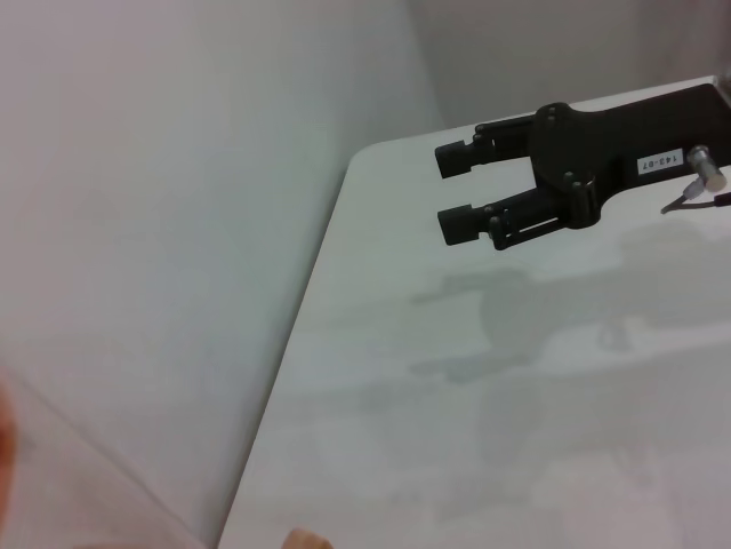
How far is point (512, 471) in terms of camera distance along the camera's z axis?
0.388 metres

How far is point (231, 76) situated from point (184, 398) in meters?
0.228

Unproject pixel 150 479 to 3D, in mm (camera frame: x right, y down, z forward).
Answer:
(-113, 109, 381)

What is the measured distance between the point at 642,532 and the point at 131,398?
10.52 inches

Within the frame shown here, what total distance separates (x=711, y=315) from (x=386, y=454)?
0.212m

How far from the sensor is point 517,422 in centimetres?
40.9

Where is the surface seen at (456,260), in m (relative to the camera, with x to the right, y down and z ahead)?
(0.074, -0.015, 0.531)

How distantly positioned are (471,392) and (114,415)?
210mm

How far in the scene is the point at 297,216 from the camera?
0.579 metres

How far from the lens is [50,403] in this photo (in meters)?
0.321

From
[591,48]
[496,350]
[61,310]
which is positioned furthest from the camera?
[591,48]

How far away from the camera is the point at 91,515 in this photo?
337 millimetres

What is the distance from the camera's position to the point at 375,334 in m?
0.501

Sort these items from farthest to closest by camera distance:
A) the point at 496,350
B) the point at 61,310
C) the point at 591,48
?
the point at 591,48 → the point at 496,350 → the point at 61,310

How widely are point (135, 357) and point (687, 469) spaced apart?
0.963ft

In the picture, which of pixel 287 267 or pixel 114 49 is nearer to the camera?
pixel 114 49

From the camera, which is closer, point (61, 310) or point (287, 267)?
point (61, 310)

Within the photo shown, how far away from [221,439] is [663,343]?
0.279m

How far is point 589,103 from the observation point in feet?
2.064

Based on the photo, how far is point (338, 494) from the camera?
1.354ft

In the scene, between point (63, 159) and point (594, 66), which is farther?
point (594, 66)

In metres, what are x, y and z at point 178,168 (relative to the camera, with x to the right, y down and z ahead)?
(-0.110, -0.067, 0.425)

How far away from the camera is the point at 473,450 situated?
40.5 centimetres
